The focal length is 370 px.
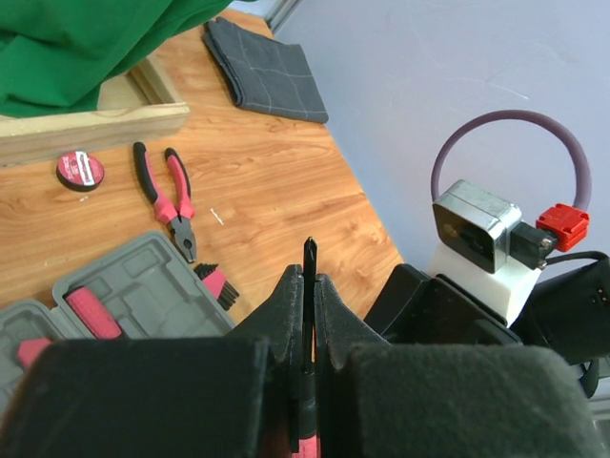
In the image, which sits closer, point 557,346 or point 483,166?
point 557,346

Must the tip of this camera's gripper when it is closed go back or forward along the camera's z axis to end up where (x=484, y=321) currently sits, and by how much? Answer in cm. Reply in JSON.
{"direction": "forward", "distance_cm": 4.9}

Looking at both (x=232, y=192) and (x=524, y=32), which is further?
(x=524, y=32)

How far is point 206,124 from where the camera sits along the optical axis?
21.76 inches

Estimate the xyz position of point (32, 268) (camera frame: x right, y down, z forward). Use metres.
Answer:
(-0.246, 0.032, 0.325)

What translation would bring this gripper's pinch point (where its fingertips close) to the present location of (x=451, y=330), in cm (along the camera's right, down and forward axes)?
(8.2, 3.8, 6.5)

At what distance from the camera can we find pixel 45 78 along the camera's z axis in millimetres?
372

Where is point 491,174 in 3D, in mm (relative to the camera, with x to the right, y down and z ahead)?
(336, -108, 689)

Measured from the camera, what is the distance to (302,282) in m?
0.13

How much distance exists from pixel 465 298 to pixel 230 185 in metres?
0.40

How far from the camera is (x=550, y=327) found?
9.29 inches

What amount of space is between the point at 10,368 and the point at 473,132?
73.1 centimetres

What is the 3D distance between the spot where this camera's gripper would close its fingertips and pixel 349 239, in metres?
0.53

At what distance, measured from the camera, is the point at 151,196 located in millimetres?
423

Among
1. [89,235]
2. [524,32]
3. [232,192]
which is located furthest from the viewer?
[524,32]

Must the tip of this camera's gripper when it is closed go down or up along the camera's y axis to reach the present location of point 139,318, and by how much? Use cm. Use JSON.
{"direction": "down", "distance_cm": 6.2}

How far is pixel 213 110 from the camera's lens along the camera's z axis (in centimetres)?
57.9

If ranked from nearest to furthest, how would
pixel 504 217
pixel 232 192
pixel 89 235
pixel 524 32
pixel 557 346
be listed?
pixel 504 217 → pixel 557 346 → pixel 89 235 → pixel 232 192 → pixel 524 32

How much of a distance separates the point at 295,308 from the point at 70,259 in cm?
33.4

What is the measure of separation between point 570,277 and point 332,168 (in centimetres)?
53.8

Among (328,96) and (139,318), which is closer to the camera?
(139,318)

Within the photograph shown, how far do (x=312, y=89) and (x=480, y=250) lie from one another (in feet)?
2.18

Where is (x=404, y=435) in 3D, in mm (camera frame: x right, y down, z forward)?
(7, 16, 29)

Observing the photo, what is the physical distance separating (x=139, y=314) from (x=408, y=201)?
1.945 ft

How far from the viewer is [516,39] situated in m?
0.61

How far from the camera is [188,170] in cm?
49.2

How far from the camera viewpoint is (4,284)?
0.31 m
